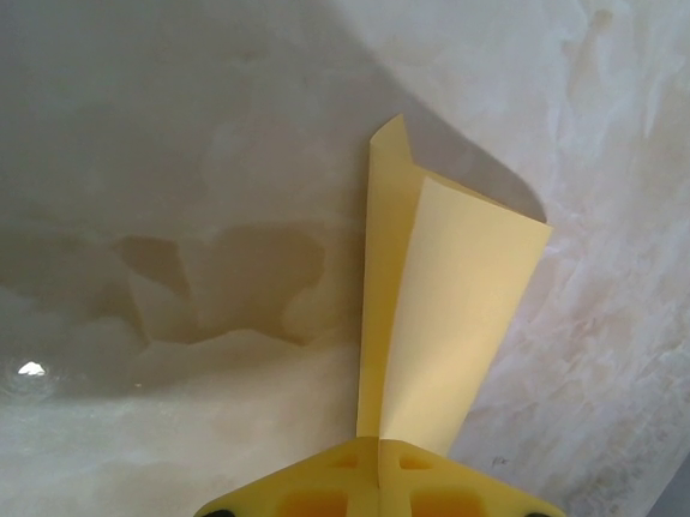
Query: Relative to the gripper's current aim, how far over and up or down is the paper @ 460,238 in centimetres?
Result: Shift it 2.0 centimetres right and 3.2 centimetres up.
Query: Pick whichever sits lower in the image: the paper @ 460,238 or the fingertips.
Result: In the image, the fingertips appear lower than the paper @ 460,238.
